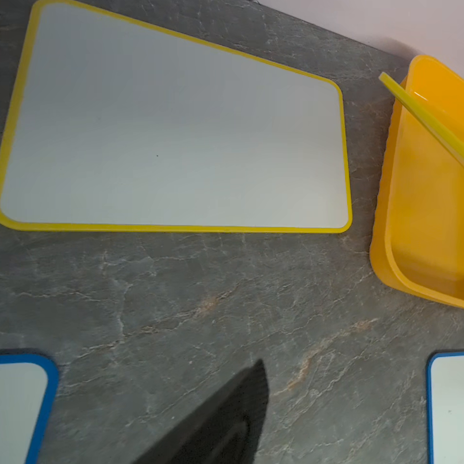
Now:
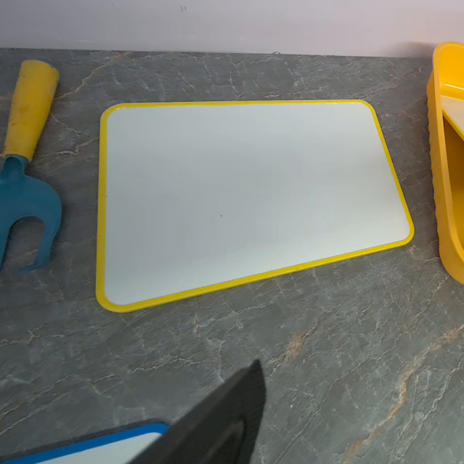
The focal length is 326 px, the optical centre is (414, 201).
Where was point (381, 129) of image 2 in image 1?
[344, 115]
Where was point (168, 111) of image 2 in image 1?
[119, 25]
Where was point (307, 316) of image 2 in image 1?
[226, 279]
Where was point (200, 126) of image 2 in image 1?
[153, 53]
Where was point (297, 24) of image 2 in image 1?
out of view
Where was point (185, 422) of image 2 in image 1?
on the gripper
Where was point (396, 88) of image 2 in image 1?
[368, 80]
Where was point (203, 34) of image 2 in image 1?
out of view
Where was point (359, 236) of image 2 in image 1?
[297, 214]
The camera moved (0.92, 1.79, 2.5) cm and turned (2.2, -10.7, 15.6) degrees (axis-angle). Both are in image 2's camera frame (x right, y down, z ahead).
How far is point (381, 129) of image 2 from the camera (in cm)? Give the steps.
Match in image 1: (344, 115)
Lens distortion: small, but non-square pixels can throw off triangulation
Estimated depth ≈ 46.1 cm
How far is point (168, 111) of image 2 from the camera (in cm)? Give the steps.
Match in image 1: (119, 25)
Lens distortion: small, but non-square pixels can throw off triangulation
Estimated depth ≈ 36.3 cm
